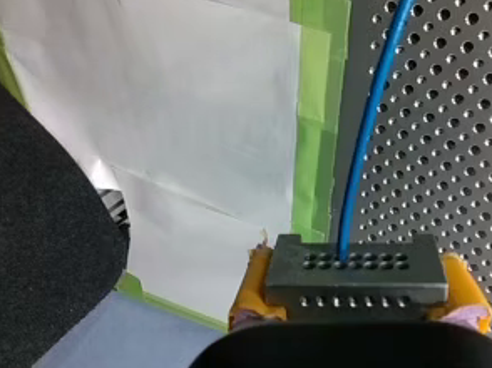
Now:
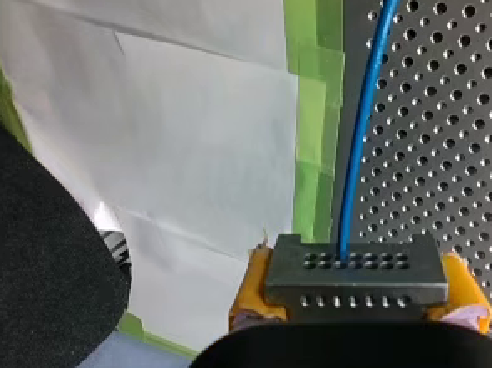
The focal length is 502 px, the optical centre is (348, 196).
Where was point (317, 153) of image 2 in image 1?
[319, 109]
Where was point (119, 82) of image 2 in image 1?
[115, 33]
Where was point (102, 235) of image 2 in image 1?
[100, 193]
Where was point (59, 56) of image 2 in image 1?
[53, 4]
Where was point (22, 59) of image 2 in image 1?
[15, 8]
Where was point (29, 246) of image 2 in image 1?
[25, 202]
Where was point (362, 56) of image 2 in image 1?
[369, 4]
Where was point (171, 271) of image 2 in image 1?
[170, 231]
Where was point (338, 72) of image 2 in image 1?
[344, 22]
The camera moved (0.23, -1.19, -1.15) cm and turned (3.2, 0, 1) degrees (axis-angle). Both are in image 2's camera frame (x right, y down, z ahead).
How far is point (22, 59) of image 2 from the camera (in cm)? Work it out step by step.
Same point in image 1: (15, 8)
Lens distortion: small
With the camera's turn undone = (15, 8) rotated by (-3.2, 0, -1) degrees = (18, 45)
Parallax in y = 45 - 59 = -14 px
Pixels from centre = 45 - 196 = -151 px
Depth = (focal length * move down - pixels from centre * move ahead) / parallax = (502 * (-1.19) - (-151) * (-1.15)) / (-14) = (-597.38 - 173.65) / (-14) = -771.03 / (-14) = 55.1 cm
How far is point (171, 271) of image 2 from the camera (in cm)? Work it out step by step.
Same point in image 1: (170, 231)
Lens distortion: small
With the camera's turn undone = (170, 231) rotated by (-3.2, 0, -1) degrees = (170, 262)
Parallax in y = 262 - 271 = -9 px, too small to triangulate
Depth by eye ≈ 66.1 cm
